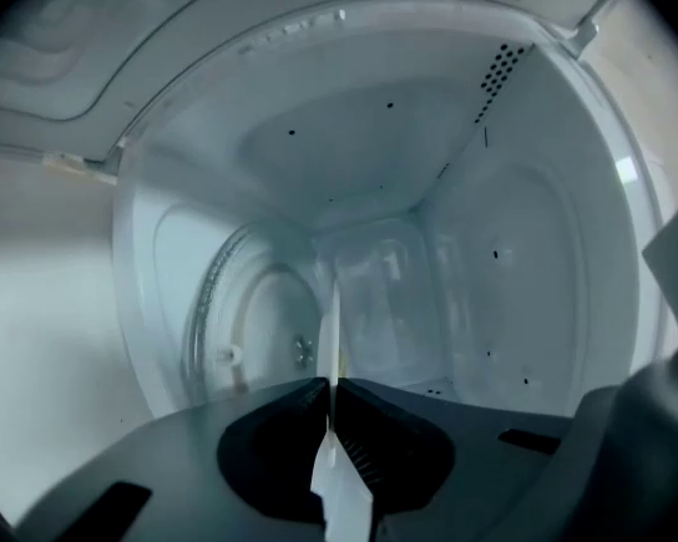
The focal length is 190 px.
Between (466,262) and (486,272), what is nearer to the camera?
(486,272)

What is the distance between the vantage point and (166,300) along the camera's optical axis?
0.061 m

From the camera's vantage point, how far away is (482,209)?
0.158 meters

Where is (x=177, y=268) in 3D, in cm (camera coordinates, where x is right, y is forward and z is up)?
(-7.3, 6.9, 0.3)

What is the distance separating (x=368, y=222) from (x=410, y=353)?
0.221 metres

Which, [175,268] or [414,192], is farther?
[414,192]

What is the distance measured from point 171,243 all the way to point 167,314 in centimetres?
3.2

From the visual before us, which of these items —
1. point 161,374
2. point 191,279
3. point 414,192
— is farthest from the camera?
point 414,192

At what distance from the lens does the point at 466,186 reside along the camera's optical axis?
0.560 feet

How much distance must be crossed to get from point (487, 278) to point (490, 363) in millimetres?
99

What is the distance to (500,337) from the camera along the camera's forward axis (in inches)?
6.13

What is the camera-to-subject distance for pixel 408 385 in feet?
0.919

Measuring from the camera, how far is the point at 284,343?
145mm

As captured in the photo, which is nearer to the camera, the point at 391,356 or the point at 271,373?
the point at 271,373

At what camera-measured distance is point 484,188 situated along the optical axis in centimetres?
14.9

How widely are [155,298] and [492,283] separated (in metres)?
0.254

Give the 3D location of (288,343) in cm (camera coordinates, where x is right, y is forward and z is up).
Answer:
(-4.3, 15.0, -6.2)

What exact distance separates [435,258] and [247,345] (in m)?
0.262

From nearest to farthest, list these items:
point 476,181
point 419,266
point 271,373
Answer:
1. point 271,373
2. point 476,181
3. point 419,266

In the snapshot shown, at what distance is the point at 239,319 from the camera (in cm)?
10.6

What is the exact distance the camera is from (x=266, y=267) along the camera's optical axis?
0.475ft

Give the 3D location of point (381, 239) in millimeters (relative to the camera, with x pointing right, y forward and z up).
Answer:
(66, 288, 48)

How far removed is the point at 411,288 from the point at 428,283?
0.027 meters
